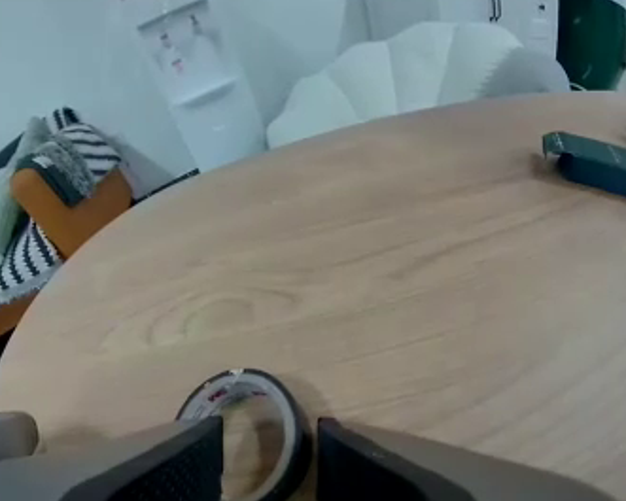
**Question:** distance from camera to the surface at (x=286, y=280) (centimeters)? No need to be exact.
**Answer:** 16

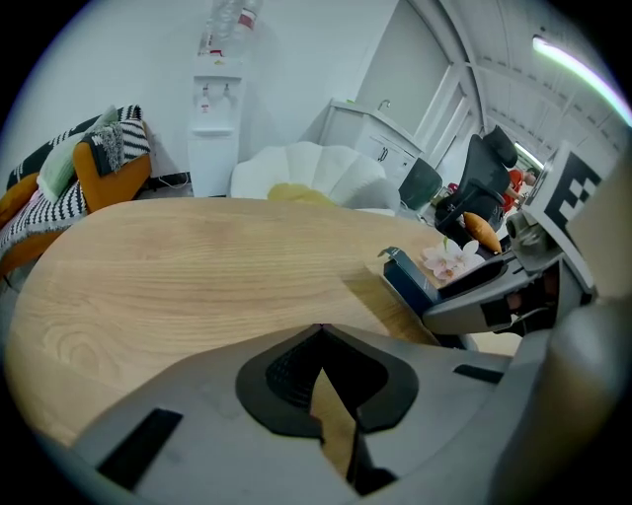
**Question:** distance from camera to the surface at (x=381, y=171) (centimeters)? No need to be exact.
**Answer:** 79

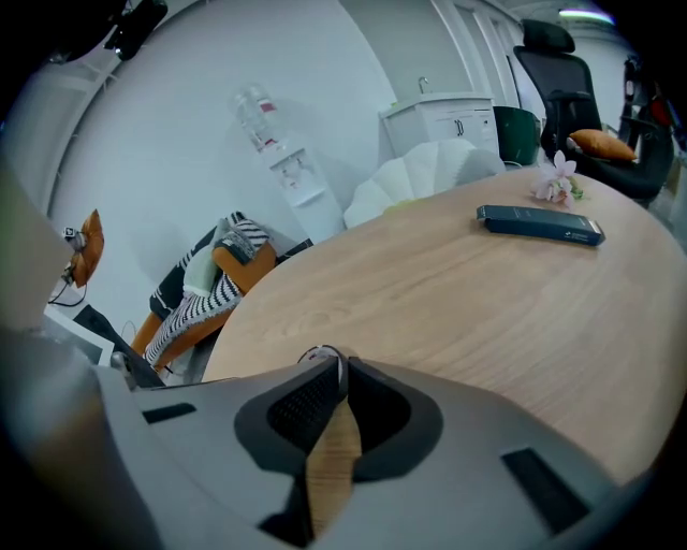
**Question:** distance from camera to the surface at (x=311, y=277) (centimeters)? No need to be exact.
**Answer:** 27

